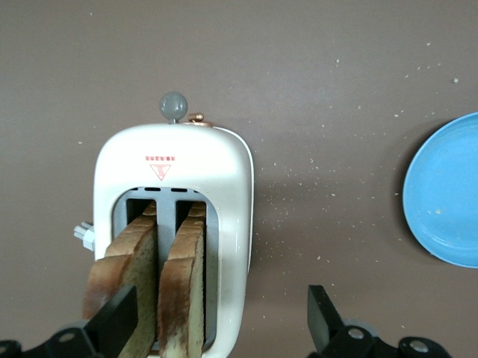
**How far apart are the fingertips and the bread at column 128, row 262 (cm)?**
Distance is 7.1 cm.

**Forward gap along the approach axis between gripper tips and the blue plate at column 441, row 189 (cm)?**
Still 21.2 cm.

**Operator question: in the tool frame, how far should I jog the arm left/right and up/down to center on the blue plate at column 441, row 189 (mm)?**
You'd move 268 mm right and 34 mm up.

